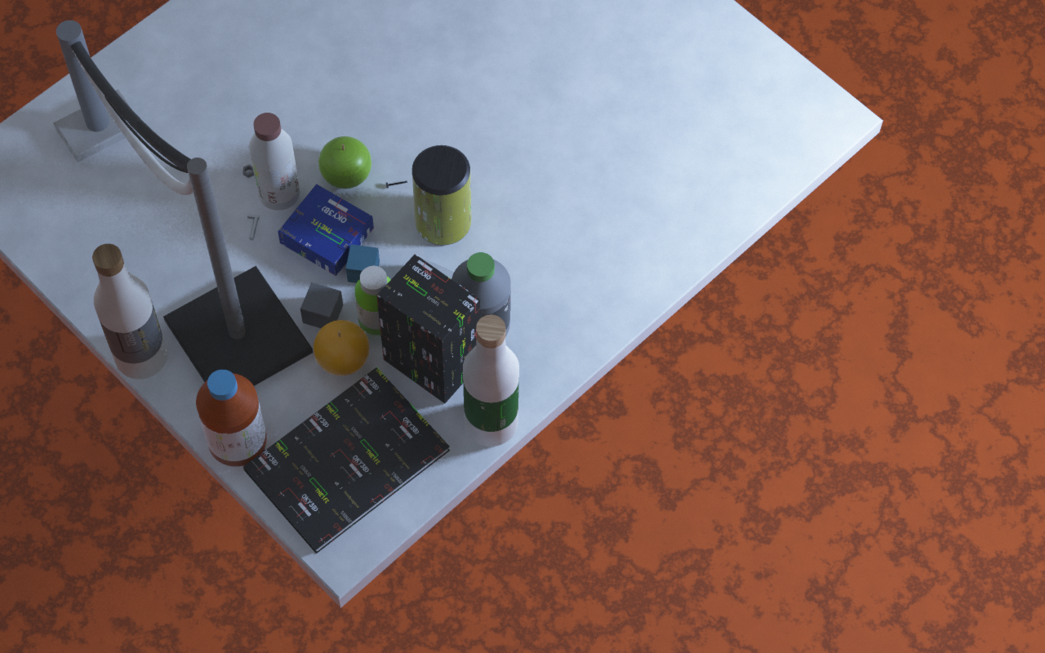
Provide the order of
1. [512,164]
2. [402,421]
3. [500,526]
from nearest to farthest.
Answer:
1. [402,421]
2. [512,164]
3. [500,526]

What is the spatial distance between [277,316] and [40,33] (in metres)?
1.28

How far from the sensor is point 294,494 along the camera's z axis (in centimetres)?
223.2

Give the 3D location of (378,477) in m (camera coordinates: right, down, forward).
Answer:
(-0.158, 0.166, 2.243)

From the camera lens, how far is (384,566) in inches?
87.81

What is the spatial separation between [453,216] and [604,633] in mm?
848

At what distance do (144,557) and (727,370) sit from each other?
0.92 meters

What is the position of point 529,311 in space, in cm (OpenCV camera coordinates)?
(0.8, -1.7, 235.2)

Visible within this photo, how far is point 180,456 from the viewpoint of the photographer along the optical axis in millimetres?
3051

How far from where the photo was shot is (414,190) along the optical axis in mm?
2317

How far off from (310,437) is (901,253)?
1.30 m

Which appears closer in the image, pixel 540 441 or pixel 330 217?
pixel 330 217

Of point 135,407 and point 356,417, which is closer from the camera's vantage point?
point 356,417

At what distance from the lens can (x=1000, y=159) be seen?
3.31 m

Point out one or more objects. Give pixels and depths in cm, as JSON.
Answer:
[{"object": "box", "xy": [428, 326], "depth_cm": 216.5}]

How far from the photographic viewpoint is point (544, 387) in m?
2.31

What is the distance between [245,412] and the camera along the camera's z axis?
2.17 metres

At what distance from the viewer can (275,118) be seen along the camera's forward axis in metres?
2.29
